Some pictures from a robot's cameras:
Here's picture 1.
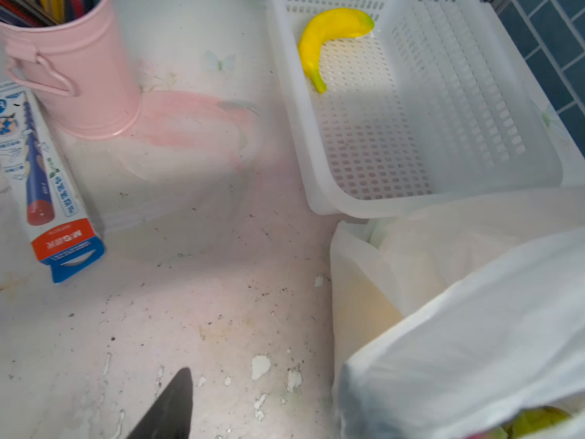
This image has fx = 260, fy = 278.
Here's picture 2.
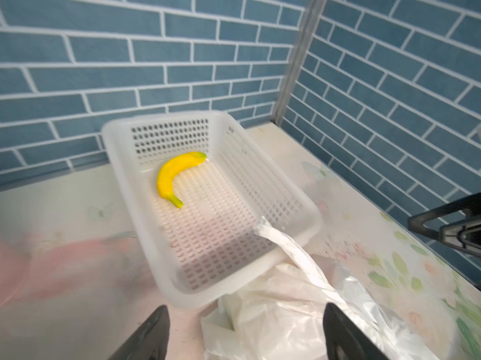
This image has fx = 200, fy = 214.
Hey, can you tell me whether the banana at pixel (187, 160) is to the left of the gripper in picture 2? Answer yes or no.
Yes.
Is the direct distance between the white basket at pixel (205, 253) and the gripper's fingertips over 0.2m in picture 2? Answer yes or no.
Yes.
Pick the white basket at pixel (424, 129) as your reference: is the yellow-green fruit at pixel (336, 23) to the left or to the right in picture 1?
Left.
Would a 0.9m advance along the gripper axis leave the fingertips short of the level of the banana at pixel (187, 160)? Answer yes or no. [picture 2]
No.
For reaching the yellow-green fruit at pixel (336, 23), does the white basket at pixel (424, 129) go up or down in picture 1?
Up.
